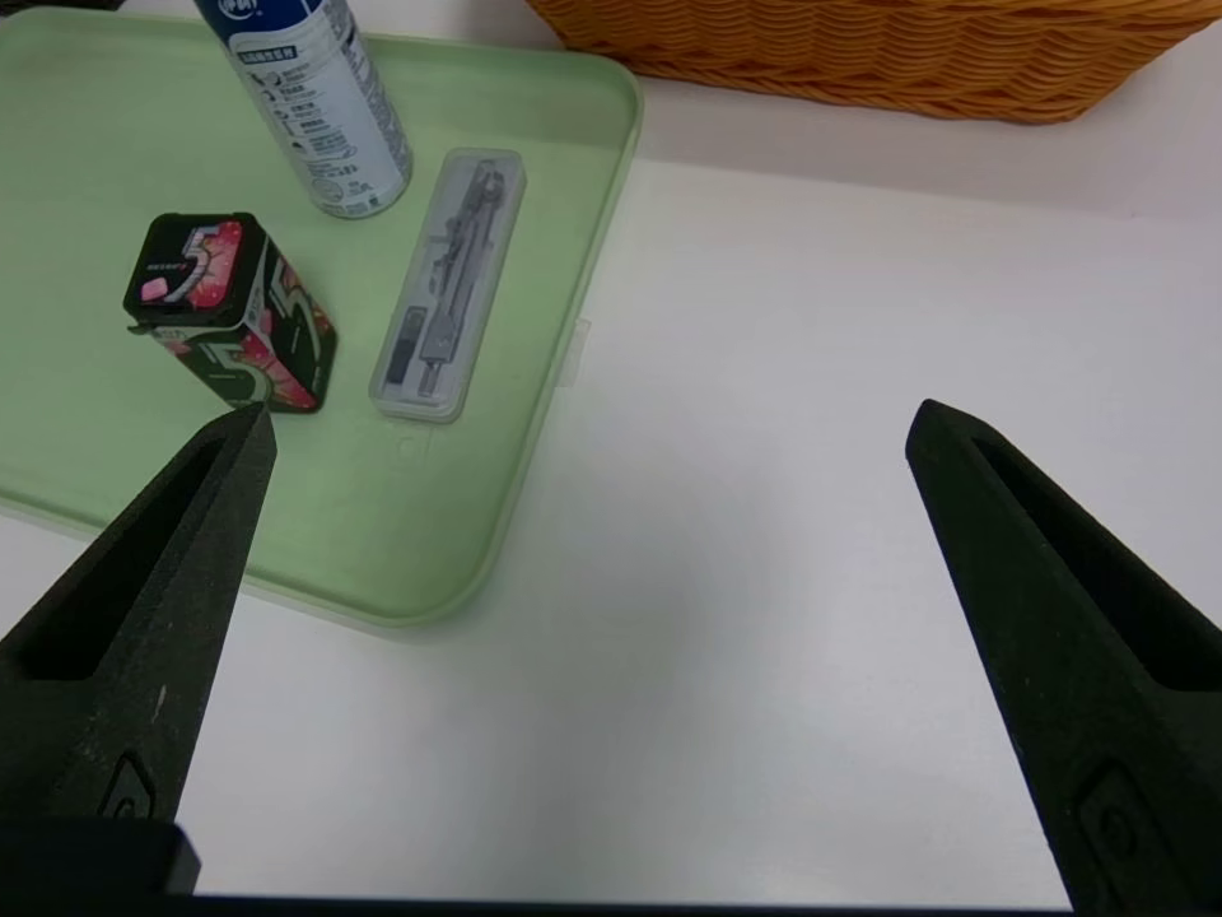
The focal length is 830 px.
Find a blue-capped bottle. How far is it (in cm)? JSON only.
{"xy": [292, 40], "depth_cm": 28.4}
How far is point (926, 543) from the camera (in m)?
0.28
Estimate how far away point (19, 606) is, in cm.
33.3
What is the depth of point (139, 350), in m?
0.37
